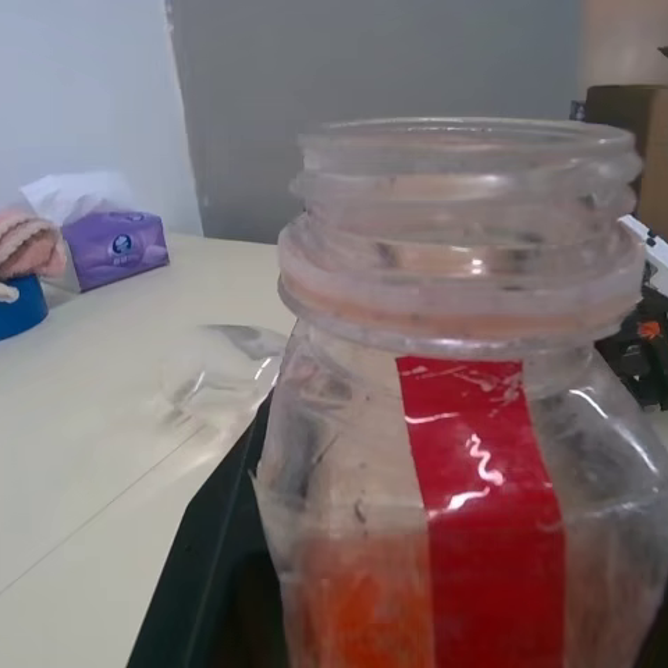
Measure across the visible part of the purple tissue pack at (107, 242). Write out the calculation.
True size ≈ 8.2 cm
Opposite edges: (98, 213), (119, 280)
Apparent size = √((119 − 98)² + (280 − 213)²) = 70 px
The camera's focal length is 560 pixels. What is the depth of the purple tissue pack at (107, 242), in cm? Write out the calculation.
Depth = focal length × true size ÷ apparent size = 560 × 8.2 ÷ 70 = 65.6 cm
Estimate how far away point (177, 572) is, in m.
0.061
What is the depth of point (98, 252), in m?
0.633
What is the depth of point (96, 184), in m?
0.669
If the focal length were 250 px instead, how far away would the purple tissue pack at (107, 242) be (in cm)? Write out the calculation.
Depth = focal length × true size ÷ apparent size = 250 × 8.2 ÷ 70 = 29.3 cm
